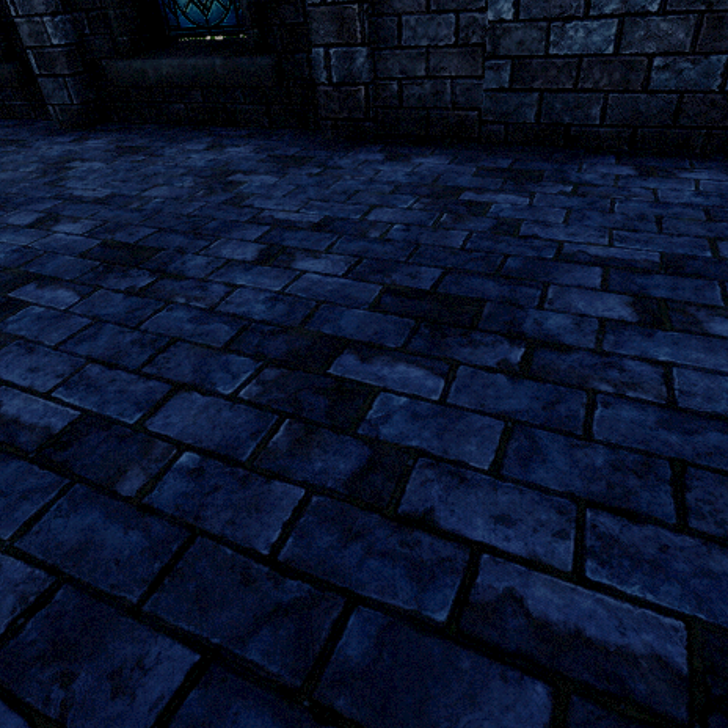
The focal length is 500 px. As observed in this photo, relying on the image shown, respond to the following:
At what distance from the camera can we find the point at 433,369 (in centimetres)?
150

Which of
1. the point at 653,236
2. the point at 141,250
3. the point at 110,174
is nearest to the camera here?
the point at 653,236

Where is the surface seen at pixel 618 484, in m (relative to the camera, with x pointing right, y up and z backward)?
(0.57, -0.26, -1.15)

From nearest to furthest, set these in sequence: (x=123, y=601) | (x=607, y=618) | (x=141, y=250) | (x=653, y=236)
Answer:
(x=607, y=618) < (x=123, y=601) < (x=653, y=236) < (x=141, y=250)

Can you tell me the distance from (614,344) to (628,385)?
189 mm

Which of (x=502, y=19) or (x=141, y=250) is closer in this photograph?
(x=141, y=250)

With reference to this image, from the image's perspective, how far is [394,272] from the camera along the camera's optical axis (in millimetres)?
1983

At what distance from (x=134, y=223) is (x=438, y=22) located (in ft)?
7.33

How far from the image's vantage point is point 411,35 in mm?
3094

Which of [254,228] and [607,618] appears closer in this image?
[607,618]

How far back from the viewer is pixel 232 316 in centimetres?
181

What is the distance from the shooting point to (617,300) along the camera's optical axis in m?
1.72

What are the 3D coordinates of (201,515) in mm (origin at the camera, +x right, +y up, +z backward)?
(-365, -334, -1158)

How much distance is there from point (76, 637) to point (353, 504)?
0.57 meters

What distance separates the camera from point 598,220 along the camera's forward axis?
224cm

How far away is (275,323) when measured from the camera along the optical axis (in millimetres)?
1748

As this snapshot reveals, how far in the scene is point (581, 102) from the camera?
2958 millimetres

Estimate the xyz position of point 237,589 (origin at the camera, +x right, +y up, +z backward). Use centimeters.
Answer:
(-25, -43, -102)

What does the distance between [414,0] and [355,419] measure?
2.94 m

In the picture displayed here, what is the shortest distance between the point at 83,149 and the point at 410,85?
271 cm

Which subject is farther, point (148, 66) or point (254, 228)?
point (148, 66)

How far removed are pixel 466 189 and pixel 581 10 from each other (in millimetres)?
1240

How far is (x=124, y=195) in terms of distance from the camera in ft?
9.76
